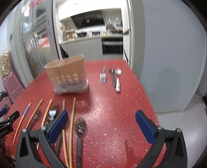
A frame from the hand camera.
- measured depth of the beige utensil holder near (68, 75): 247 mm
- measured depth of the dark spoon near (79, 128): 180 mm
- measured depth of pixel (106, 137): 160 mm
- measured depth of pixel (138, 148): 124 mm
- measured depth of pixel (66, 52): 1010 mm
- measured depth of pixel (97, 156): 121 mm
